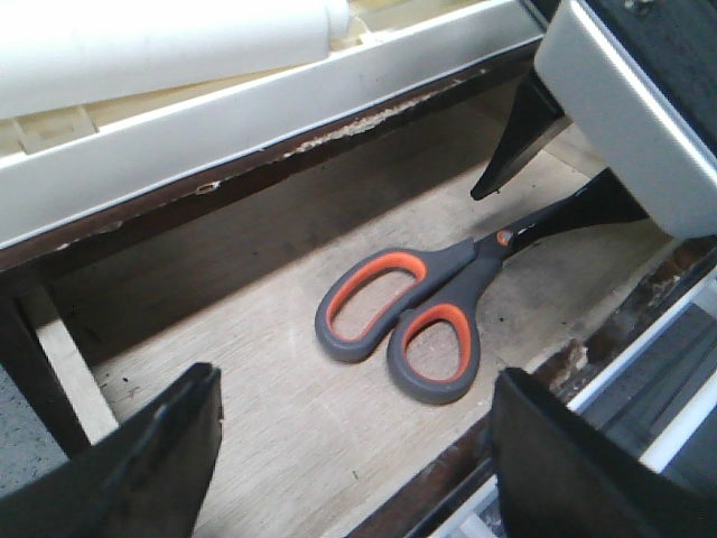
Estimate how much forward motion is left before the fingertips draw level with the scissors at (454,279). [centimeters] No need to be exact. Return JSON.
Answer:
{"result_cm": 16}
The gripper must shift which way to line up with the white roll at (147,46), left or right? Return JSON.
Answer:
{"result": "left"}
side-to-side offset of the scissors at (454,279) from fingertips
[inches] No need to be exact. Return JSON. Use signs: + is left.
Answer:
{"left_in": -2}
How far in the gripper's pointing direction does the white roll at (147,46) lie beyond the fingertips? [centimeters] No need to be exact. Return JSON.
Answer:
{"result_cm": 8}
